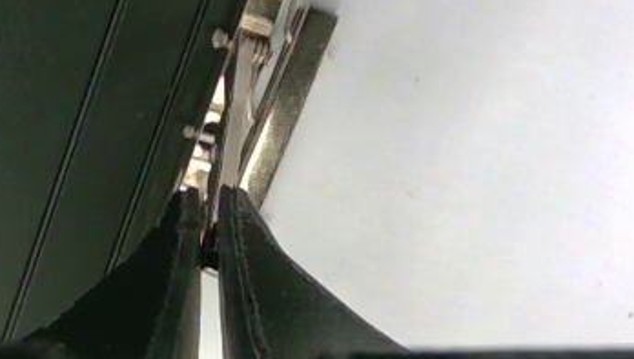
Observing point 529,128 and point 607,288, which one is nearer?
point 529,128

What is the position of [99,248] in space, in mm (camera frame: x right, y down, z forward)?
(-57, 18, 200)

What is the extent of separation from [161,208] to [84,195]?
0.020m

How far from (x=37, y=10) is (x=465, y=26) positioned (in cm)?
11.3

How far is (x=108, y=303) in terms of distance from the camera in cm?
9.0

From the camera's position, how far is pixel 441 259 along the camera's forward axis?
0.769 feet

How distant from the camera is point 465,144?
0.743 feet

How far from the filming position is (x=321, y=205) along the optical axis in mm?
217

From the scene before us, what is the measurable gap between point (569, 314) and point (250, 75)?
0.415ft

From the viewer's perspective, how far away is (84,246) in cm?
19.9

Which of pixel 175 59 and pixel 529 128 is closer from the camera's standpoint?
pixel 175 59

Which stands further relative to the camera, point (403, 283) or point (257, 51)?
point (403, 283)

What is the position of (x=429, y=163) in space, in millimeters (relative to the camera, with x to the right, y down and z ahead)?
(30, -5, 225)

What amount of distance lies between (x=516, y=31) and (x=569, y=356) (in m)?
0.197

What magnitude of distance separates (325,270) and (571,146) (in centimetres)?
8.0

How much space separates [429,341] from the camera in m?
0.240

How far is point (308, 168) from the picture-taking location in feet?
0.699

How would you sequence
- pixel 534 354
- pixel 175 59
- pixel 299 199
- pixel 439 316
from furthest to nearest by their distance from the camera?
pixel 439 316 → pixel 299 199 → pixel 175 59 → pixel 534 354

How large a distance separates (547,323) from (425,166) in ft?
0.222

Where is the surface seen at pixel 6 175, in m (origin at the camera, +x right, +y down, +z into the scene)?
(-0.077, -0.001, 0.188)

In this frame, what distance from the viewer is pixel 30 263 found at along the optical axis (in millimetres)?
195

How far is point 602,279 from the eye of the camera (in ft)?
0.836

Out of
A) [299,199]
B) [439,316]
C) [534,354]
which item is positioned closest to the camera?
[534,354]
